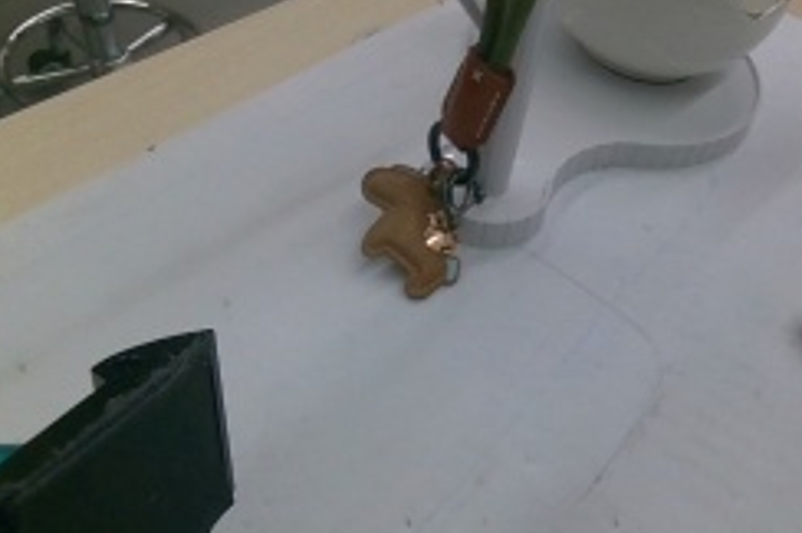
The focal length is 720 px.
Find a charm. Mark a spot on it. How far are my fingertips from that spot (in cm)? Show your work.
Where the fingertips would meet: at (557, 370), depth ≈ 11.4 cm
Charm: at (412, 235), depth ≈ 29.2 cm
Forward = object depth − fingertip depth = 29.2 − 11.4 = 17.8 cm
Right of the fingertips ≈ -4.4 cm
Down from the fingertips ≈ -4.3 cm
Distance = √(forward² + right² + down²) = √(17.8² + (-4.4)² + (-4.3)²) = 18.8 cm
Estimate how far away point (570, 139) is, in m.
0.348
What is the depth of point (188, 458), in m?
0.081
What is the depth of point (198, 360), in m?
0.084
